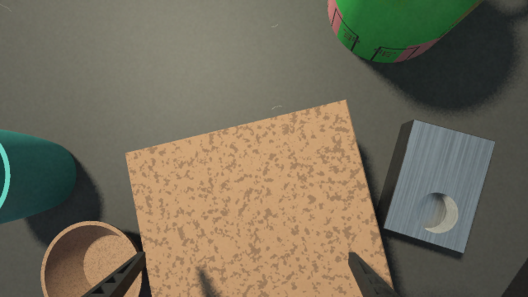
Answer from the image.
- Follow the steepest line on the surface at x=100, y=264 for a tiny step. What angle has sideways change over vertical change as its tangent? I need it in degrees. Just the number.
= 90
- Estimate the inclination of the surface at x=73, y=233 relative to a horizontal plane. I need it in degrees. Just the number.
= 65
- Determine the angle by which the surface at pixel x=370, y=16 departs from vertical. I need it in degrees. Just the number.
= 0
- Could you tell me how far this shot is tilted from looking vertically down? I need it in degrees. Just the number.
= 7
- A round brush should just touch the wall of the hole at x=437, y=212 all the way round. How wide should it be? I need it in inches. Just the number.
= 1
